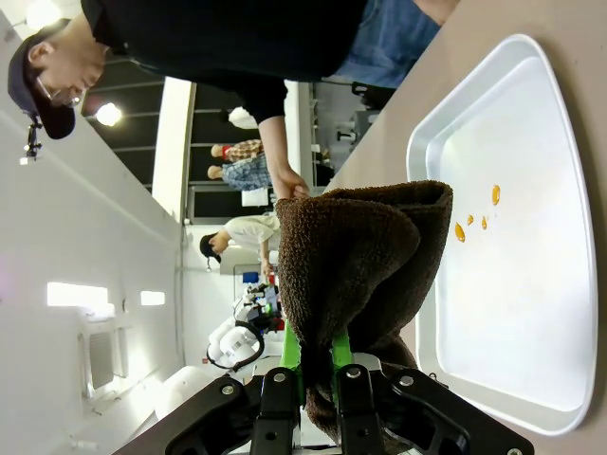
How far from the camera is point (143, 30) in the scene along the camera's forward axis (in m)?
0.52

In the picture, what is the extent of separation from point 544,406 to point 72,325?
3.01m

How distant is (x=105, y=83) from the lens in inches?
236.75

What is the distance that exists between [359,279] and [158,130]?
23.981 feet

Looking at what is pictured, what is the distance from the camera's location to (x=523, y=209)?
0.29 metres

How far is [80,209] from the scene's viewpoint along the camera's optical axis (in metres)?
2.62

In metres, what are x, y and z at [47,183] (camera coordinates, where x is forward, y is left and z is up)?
(2.076, 1.920, 0.387)

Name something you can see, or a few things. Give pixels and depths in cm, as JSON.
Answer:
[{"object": "brown cloth", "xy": [365, 252], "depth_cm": 11.1}]

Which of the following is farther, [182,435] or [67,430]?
[67,430]

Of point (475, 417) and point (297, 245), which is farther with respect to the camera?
point (297, 245)

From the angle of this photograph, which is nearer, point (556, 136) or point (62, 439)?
point (556, 136)

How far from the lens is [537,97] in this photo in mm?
253

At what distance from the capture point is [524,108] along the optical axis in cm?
27.5

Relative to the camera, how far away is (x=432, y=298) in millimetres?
459

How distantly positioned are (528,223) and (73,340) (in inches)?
118.94

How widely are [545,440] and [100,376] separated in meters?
3.36

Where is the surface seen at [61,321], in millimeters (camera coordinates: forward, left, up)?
(2150, 1873, -670)

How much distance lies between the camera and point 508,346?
12.01 inches
